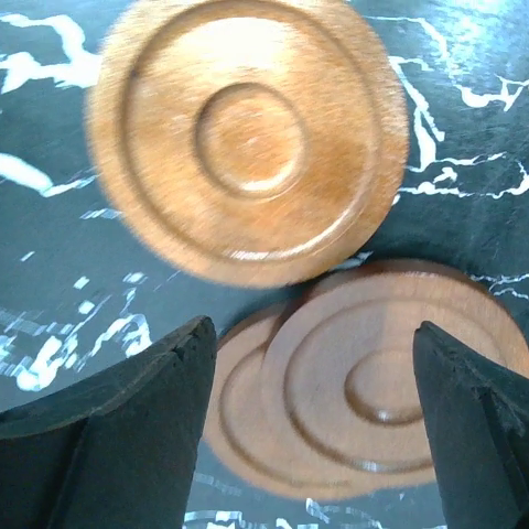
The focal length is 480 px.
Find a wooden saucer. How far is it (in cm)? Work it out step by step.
Pixel: (248, 129)
Edge pixels: (89, 143), (407, 143)
Apparent span = 407 − 89 = 318 px
Actual span ≈ 11.0 cm
Depth = focal length × actual span / apparent span = 480 × 11.0 / 318 = 16.6 cm
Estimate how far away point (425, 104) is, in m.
0.17
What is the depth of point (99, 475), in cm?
7.3
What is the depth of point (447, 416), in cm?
11.1
